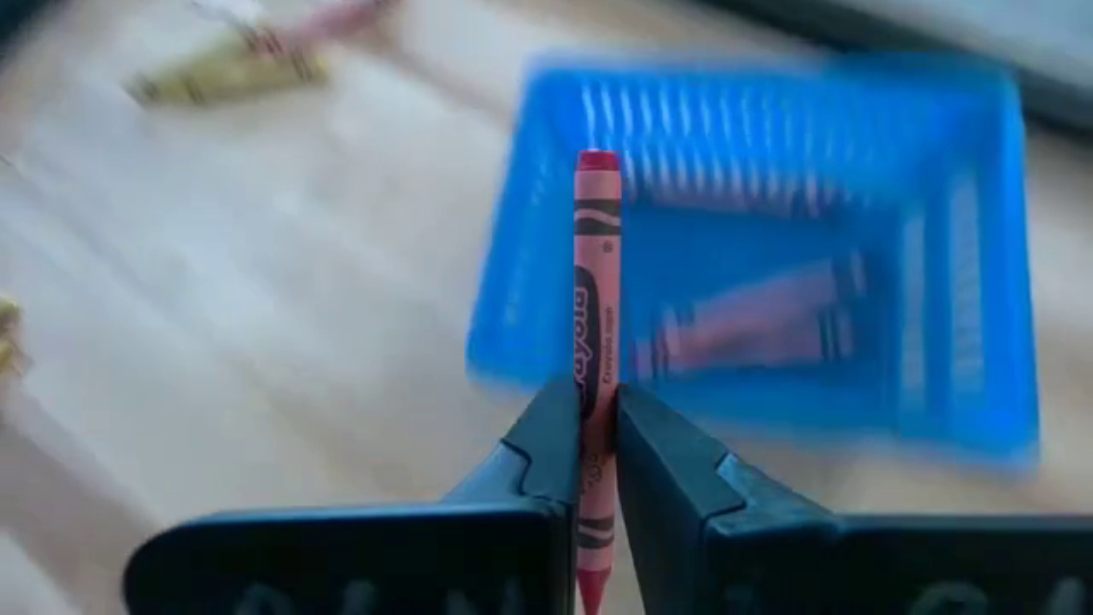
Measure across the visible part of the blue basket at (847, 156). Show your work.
True size ≈ 15.4 cm
Edge pixels: (502, 196), (1027, 264)
Apparent size = √((1027 - 502)² + (264 - 196)²) = 529 px
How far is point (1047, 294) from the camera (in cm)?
20.1
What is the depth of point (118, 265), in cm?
26.7
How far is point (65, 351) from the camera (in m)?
0.257
